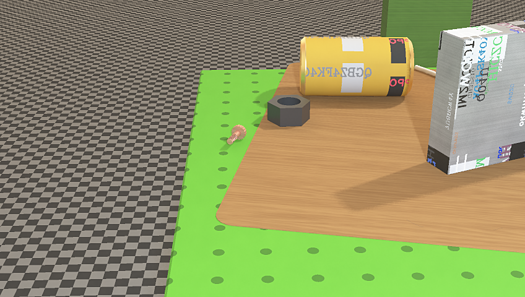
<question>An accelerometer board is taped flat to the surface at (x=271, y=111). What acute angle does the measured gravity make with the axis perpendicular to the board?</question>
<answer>90°</answer>
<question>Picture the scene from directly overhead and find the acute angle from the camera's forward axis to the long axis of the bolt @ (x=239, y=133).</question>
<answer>19°</answer>
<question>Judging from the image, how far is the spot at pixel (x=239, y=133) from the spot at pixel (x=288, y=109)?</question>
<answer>6.1 cm</answer>
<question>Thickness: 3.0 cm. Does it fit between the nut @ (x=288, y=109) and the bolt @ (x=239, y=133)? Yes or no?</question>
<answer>yes</answer>
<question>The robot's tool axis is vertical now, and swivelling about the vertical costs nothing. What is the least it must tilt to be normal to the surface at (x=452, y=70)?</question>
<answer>90°</answer>
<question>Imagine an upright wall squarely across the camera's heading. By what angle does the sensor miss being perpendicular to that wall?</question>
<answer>66°</answer>
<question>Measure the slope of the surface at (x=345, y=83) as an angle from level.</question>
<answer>73°</answer>
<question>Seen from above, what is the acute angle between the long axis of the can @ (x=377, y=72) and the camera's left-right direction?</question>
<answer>1°</answer>
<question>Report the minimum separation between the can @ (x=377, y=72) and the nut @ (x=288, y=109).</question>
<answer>2.9 cm</answer>
